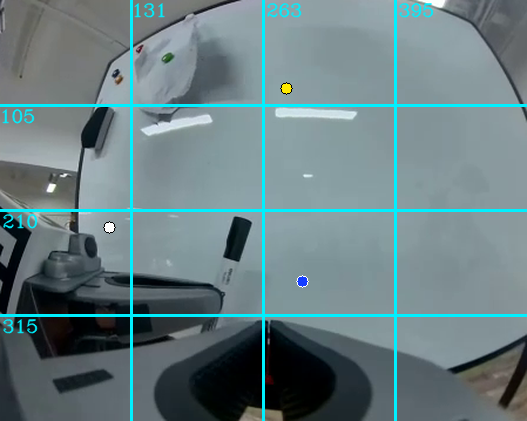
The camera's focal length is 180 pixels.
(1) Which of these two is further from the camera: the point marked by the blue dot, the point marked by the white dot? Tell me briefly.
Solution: The point marked by the white dot is the farther one.
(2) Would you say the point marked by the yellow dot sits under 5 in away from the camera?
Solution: Nope.
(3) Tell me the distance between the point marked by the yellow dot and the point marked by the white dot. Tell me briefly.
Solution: Around 17.9 in.
